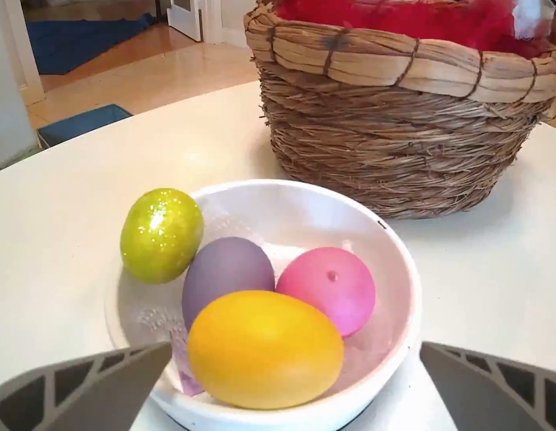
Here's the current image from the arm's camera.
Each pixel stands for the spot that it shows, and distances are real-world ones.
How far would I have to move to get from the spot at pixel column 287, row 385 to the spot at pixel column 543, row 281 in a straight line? 21.1 centimetres
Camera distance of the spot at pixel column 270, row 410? 12.1 centimetres
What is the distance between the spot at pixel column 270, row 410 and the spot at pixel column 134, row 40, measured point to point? 401.7 centimetres
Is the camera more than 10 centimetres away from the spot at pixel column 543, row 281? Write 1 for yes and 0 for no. 1
